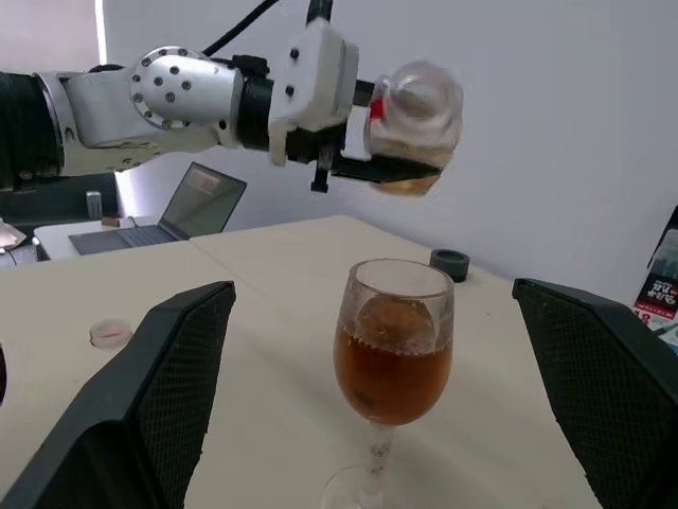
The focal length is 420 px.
Query: Need the closer of the surface at (278, 375) and the surface at (222, 109) to the camera.
(A) the surface at (278, 375) (B) the surface at (222, 109)
Result: (B) the surface at (222, 109)
Query: Which is nearest the camera out of the surface at (190, 279) and the surface at (589, 403)?
(A) the surface at (589, 403) (B) the surface at (190, 279)
Result: (A) the surface at (589, 403)
Query: Depth of the surface at (161, 73) from the viewer?
(A) 20.2 inches (B) 9.8 inches
Result: (B) 9.8 inches
Query: Identify whichever of the surface at (225, 75) and the surface at (191, 405) lies farther from the camera.
(A) the surface at (191, 405) (B) the surface at (225, 75)
Result: (B) the surface at (225, 75)
